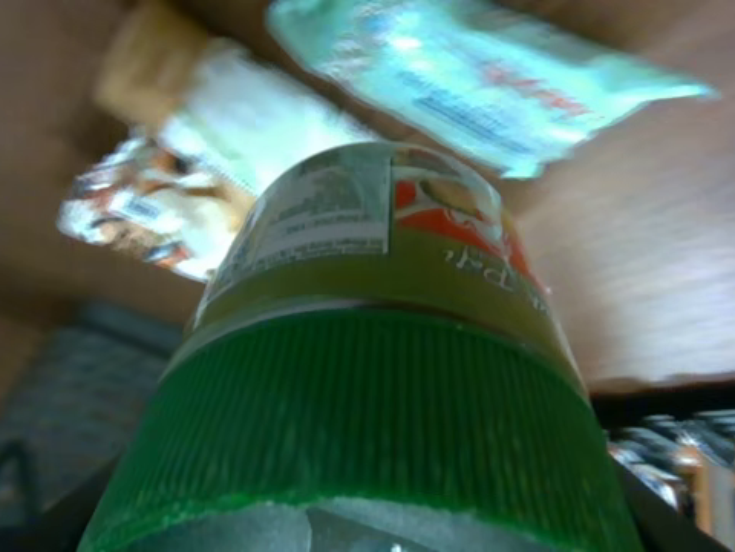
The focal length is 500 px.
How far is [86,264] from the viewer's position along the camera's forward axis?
0.49 meters

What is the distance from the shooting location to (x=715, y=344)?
334 mm

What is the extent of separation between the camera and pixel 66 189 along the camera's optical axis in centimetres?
35.9

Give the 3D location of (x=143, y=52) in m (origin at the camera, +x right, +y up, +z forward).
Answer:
(-0.081, 0.081, 0.176)

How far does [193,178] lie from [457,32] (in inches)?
6.35

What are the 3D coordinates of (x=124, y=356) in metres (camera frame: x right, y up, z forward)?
(-0.282, -0.093, 0.565)

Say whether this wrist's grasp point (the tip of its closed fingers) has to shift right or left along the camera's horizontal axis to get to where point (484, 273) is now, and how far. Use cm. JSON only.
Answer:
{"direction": "right", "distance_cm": 2.1}

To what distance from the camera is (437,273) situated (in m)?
0.07

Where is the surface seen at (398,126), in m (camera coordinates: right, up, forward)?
(0.014, 0.069, 0.230)

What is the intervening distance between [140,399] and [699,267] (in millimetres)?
538

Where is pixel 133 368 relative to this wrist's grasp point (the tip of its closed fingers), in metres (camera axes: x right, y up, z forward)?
(-0.266, -0.072, 0.468)

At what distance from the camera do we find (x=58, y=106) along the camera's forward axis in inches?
10.84

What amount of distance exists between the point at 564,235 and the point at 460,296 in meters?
0.23

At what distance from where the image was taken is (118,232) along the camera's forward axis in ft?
1.08

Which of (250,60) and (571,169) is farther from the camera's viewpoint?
(571,169)

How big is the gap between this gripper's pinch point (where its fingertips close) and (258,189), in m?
0.14

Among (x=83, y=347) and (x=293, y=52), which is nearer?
(x=293, y=52)

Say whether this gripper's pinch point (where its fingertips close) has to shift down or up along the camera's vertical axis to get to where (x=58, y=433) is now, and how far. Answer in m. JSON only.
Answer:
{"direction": "down", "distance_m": 0.131}

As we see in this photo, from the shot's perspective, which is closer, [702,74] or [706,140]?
[702,74]

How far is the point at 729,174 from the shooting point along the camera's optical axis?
21.2cm

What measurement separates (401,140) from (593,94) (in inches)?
3.99

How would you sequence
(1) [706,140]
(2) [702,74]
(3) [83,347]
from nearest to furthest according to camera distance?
(2) [702,74] → (1) [706,140] → (3) [83,347]

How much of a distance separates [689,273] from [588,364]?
0.491 ft

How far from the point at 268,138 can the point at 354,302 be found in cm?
15.4

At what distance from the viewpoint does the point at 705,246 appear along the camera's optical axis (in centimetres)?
25.4

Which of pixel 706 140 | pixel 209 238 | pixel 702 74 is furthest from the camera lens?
pixel 209 238

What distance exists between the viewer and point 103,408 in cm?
53.4
